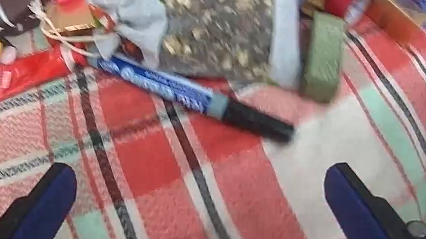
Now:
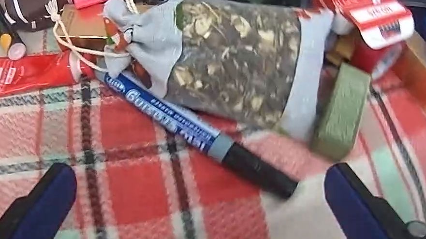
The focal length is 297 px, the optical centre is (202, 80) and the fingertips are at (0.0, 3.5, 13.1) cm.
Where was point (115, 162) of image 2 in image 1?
[121, 139]
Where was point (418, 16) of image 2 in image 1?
out of view
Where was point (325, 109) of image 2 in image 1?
[307, 57]
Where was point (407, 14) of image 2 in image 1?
out of view
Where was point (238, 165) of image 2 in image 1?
[237, 120]
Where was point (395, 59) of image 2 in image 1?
[365, 3]
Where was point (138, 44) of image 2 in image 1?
[125, 23]
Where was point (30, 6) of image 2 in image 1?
[13, 10]
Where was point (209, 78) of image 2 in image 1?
[196, 42]
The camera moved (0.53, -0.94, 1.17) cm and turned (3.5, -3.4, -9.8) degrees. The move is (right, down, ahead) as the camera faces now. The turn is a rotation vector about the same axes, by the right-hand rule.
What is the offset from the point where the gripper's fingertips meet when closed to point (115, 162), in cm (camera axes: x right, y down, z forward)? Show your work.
In image 1: (121, 139)
Lens distortion: too large to triangulate
Depth ≈ 16.1 cm
Right of the camera ≈ -5.0 cm
Down from the camera ≈ 4.7 cm
Offset = (right, down, depth) - fingertips = (-5.0, 4.7, 16.1) - (0.0, 3.5, 13.1) = (-5.0, 1.2, 3.0) cm
Between the fingers? no
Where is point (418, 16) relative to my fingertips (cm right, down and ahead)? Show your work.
In image 1: out of view, so can't triangulate
Depth ≈ 20.8 cm
Right of the camera ≈ 19.2 cm
Down from the camera ≈ -5.7 cm
Offset = (right, down, depth) - fingertips = (19.2, -5.7, 20.8) - (0.0, 3.5, 13.1) = (19.2, -9.2, 7.7) cm
Between the fingers? no
